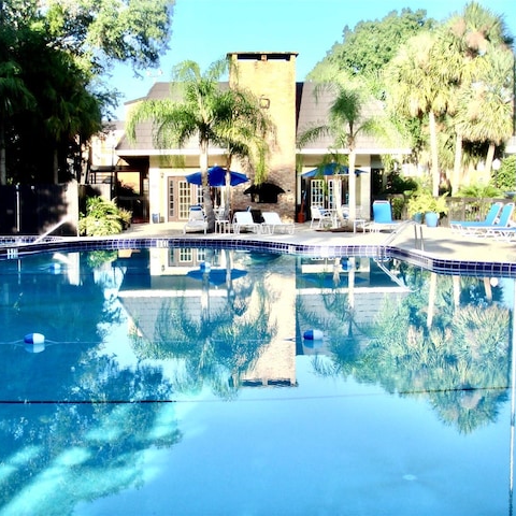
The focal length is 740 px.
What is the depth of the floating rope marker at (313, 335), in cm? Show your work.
Edge pixels: (302, 335), (323, 334)
Actual span across the view: about 23.0 cm
Span in the image = sqrt((323 - 302)^2 + (335 - 334)^2) = 21 px
Depth = focal length * actual span / span in the image = 740 * 23.0 / 21 = 810.5 cm
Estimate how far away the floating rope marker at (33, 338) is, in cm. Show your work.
Edge pixels: (23, 339), (45, 338)
Actual span across the view: about 23.0 cm
Span in the image = sqrt((45 - 23)^2 + (339 - 338)^2) = 22 px
Depth = focal length * actual span / span in the image = 740 * 23.0 / 22 = 773.6 cm
